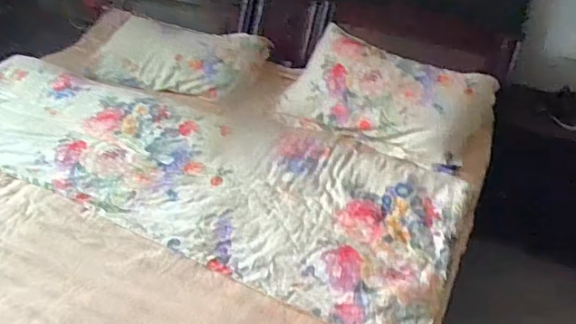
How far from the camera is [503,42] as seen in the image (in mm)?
2020

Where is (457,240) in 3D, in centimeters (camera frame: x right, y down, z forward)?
(41.7, 19.2, 129.4)

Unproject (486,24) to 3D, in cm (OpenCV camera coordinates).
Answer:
(77.0, -53.2, 204.1)

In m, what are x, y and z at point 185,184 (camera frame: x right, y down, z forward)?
(-0.277, 0.060, 1.419)

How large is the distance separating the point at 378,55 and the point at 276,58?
48.4 cm

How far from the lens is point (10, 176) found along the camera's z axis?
4.532 ft

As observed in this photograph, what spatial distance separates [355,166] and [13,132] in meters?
1.012

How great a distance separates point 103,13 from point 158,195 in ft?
4.116

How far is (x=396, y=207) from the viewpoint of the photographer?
1.343 metres

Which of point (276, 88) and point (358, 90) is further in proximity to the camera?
point (276, 88)

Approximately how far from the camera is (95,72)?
6.681 feet

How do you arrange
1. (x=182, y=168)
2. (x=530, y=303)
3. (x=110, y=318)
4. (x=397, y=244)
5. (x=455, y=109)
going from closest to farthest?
(x=110, y=318)
(x=397, y=244)
(x=182, y=168)
(x=455, y=109)
(x=530, y=303)

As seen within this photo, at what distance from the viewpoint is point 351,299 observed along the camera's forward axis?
45.15 inches

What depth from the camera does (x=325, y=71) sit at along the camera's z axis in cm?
187.0

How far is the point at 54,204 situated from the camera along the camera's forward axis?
4.099 feet

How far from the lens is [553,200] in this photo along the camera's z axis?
201.0 cm

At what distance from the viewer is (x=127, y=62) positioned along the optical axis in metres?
2.046

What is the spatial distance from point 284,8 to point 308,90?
54.2 cm

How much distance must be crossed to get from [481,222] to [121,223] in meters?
1.402

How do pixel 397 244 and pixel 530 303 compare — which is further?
pixel 530 303

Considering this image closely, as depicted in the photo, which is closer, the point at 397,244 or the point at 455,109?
the point at 397,244

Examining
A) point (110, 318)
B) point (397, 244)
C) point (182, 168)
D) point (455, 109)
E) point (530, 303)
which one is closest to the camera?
point (110, 318)

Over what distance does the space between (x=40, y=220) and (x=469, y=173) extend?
49.36 inches
